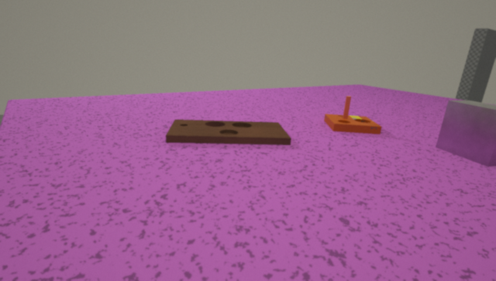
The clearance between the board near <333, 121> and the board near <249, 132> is 0.076 meters.
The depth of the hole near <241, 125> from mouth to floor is 0.006 meters.
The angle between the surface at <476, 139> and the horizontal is 90°.
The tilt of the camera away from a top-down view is 72°.
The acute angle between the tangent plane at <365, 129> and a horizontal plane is 89°.
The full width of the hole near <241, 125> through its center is 0.026 meters.
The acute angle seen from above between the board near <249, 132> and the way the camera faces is 83°.
